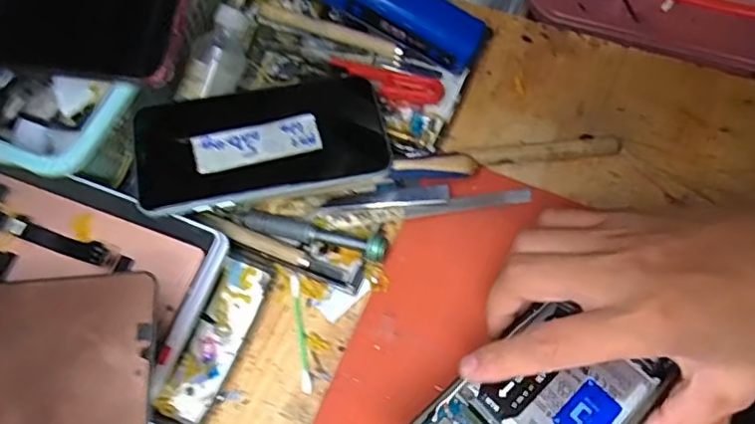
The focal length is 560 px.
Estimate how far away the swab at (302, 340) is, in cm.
34.0
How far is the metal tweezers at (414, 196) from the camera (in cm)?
35.1
